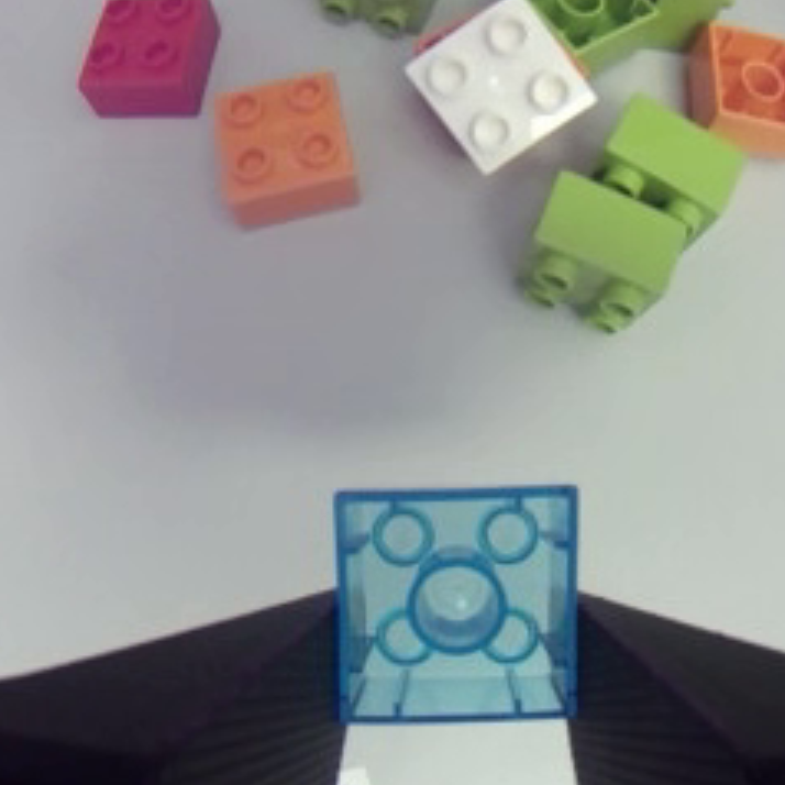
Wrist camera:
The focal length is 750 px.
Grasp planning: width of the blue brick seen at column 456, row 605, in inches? approximately 1.3 in
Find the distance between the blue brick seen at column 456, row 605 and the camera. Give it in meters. approximately 0.103 m
